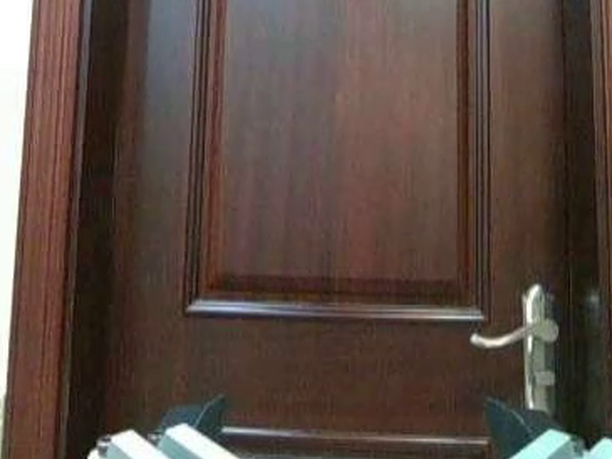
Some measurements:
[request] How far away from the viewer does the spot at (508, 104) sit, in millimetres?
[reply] 795 millimetres.
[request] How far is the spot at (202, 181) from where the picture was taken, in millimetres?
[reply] 826 millimetres.
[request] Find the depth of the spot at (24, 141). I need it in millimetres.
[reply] 736 millimetres.
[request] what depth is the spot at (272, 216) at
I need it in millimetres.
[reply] 813 millimetres.
